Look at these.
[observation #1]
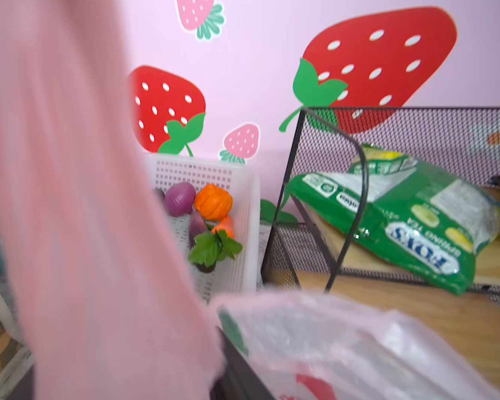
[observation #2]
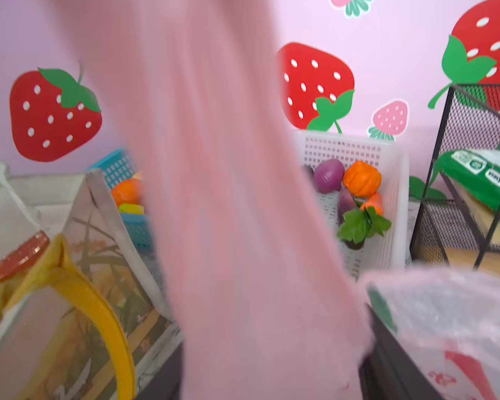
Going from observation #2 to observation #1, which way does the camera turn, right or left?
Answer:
right
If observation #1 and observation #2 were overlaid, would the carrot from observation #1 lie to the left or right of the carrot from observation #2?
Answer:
left
